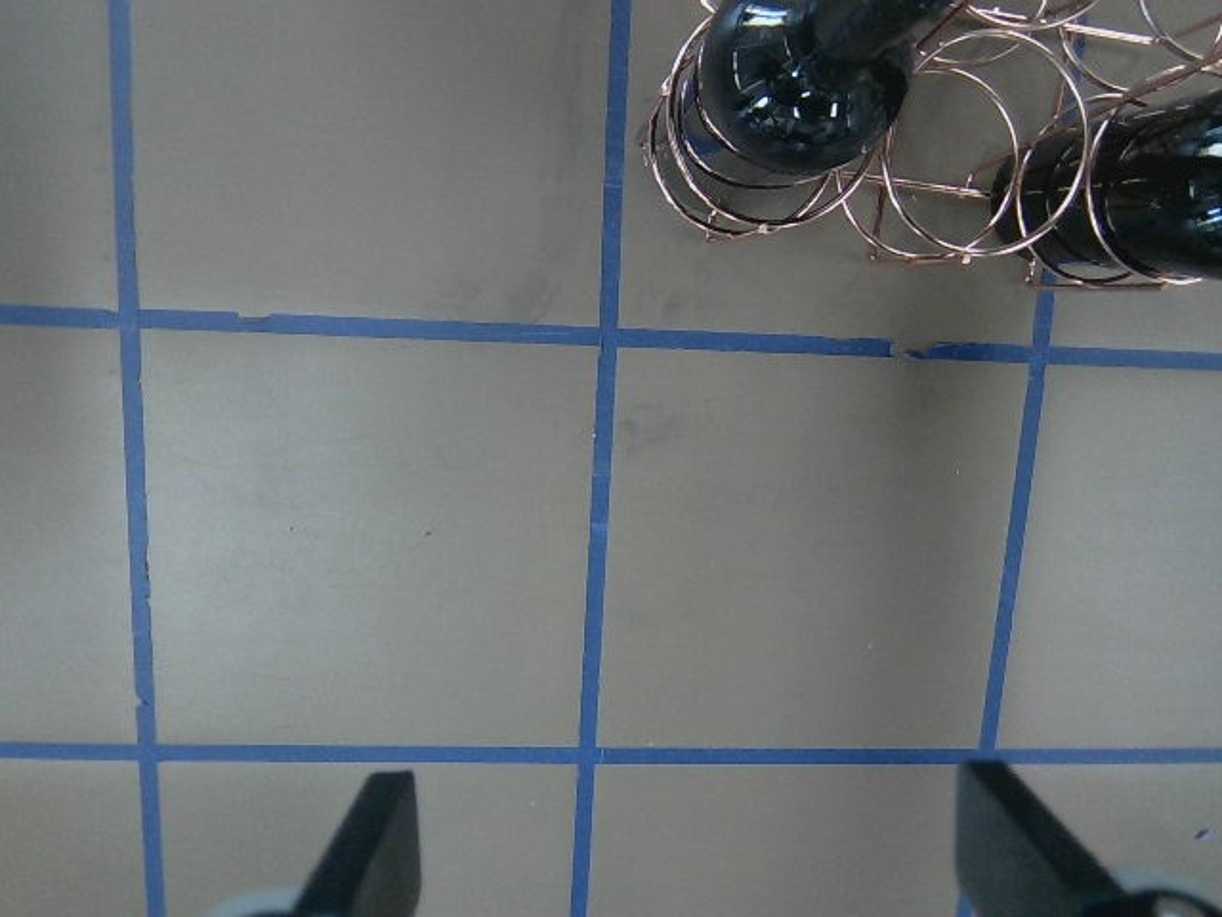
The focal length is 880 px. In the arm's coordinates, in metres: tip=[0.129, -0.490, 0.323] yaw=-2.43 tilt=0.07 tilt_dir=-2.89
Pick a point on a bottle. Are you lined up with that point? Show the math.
Bottle: at (799, 77)
Going straight down, the gripper lands at: (601, 492)
Error right in the picture ~ 0.055 m
Error up in the picture ~ 0.161 m
Picture right, in the arm's axes = (cos(yaw), sin(yaw)) = (cos(-2.43), sin(-2.43)) = (-0.757, -0.653)
Picture up, in the arm's axes = (-sin(yaw), cos(yaw)) = (0.653, -0.757)
Move = error right * picture right + error up * picture up = 0.055 * (-0.757, -0.653) + 0.161 * (0.653, -0.757) = (0.063, -0.158) m
Target = tip + move = (0.129, -0.490) + (0.063, -0.158) = (0.192, -0.648) m
Length of the move = sqrt(0.063**2 + (-0.158)**2) = 0.170 m
Lined up (within 0.02 m)? 0.170 >= 0.02, so no
